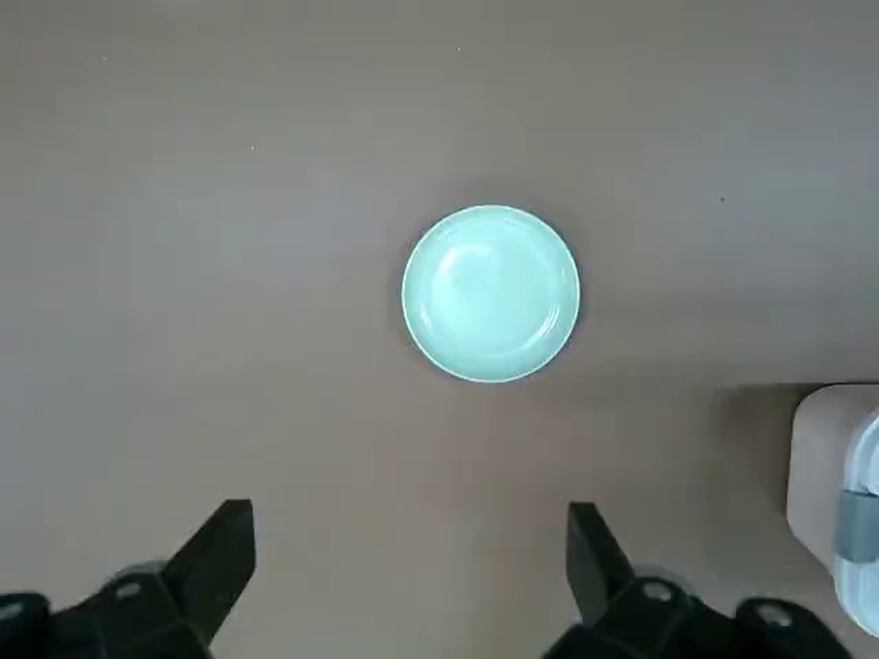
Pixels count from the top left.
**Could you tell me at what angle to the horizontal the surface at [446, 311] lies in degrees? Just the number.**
2

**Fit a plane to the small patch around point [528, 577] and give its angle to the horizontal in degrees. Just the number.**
0

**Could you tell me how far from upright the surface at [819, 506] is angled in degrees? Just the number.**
12

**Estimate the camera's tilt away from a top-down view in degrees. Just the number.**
8

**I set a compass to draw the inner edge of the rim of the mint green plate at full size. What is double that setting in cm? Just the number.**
18.4

